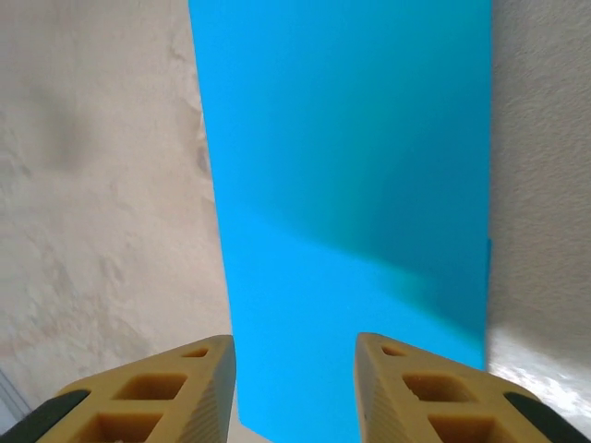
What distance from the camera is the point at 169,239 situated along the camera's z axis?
186 millimetres

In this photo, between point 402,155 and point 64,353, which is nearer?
point 402,155

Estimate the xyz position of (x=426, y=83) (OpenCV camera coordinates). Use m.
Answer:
(0.034, -0.035, 0.092)

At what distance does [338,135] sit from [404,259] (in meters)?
0.042

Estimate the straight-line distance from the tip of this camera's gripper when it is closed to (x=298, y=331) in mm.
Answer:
44

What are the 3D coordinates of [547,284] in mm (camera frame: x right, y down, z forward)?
(63, 16, 90)

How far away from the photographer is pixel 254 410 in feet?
0.530

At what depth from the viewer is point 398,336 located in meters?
0.113

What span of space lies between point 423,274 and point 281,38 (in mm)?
85

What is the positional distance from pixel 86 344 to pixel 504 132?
320 millimetres

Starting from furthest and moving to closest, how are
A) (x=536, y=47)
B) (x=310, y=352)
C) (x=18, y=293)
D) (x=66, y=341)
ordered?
1. (x=18, y=293)
2. (x=66, y=341)
3. (x=310, y=352)
4. (x=536, y=47)

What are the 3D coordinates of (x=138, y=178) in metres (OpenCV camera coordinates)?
(-0.082, -0.022, 0.192)

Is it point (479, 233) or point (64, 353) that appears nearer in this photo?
point (479, 233)

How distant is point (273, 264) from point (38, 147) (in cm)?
23.3

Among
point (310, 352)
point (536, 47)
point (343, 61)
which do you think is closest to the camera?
point (536, 47)

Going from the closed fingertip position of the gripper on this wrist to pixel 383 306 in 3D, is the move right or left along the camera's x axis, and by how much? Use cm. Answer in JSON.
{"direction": "right", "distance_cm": 2.7}

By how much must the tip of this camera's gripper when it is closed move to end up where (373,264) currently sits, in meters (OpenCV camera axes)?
(0.024, -0.020, 0.018)

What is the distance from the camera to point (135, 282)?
218mm

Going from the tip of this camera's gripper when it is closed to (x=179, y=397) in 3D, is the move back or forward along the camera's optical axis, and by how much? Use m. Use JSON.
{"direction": "back", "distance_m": 0.031}

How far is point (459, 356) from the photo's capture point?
103 millimetres

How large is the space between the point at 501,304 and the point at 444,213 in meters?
0.029

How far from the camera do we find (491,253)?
9.6 cm

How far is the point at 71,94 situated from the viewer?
21.8 cm

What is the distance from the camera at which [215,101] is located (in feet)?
0.454

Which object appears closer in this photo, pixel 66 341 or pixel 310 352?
pixel 310 352

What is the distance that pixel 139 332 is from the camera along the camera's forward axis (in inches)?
8.99

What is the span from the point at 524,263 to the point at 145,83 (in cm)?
16.9
